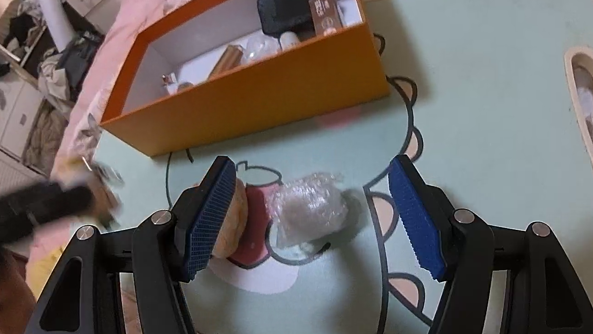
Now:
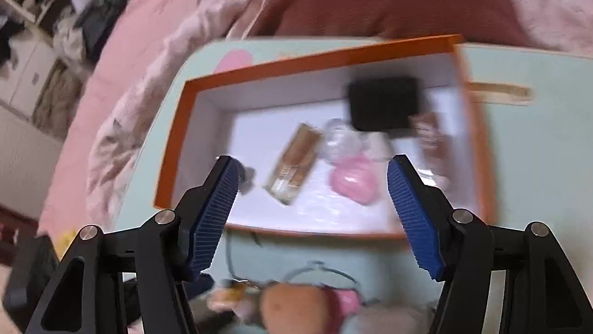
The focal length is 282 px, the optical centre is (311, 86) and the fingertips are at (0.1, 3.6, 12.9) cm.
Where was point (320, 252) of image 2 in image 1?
[245, 152]
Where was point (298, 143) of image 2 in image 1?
[224, 60]
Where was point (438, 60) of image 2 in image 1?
out of view
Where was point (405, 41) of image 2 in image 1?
out of view
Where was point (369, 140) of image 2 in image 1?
[281, 41]
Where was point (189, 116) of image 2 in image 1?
[139, 63]
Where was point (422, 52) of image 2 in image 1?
out of view
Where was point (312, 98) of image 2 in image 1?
[241, 32]
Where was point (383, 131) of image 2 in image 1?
[292, 31]
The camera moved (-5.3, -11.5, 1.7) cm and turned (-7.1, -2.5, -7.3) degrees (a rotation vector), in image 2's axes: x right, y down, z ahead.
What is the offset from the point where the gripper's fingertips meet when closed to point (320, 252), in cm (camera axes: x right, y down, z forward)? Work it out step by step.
Match in image 1: (245, 152)
Lens distortion: too large to triangulate
Depth by eye ≈ 19.9 cm
Right of the camera ≈ 0.7 cm
Down from the camera ≈ 13.3 cm
From the fingertips = (right, down, depth) - fingertips = (0.7, 13.3, 19.9) - (0.1, 3.6, 12.9) = (0.6, 9.7, 7.0) cm
If I closed now, would that point be between the fingertips? no
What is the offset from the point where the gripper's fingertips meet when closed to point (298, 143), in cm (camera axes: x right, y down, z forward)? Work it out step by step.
Match in image 1: (224, 60)
Lens distortion: small
Without the rotation = (224, 60) rotated by (7.1, 2.5, 7.3) degrees = (242, 15)
Shift in y = 15 - 143 = -128 px
Pixels from centre = 15 - 86 = -71 px
Depth = (focal length × move down - pixels from centre × move ahead) / shift = (282 × (-11.5) - (-71) × 1.7) / (-128) = (-3243 - (-120.7)) / (-128) = -3122.3 / (-128) = 24.4 cm
Right of the camera = (x - centre x) × depth / focal length = (298 - 311) × 24.4 / 282 = -1.1 cm
Down from the camera = (y - centre y) × depth / focal length = (143 - 86) × 24.4 / 282 = 4.9 cm
From the fingertips = (right, down, depth) - fingertips = (-1.1, 4.9, 24.4) - (0.1, 3.6, 12.9) = (-1.2, 1.3, 11.5) cm
If I closed now, would that point be between the fingertips? no
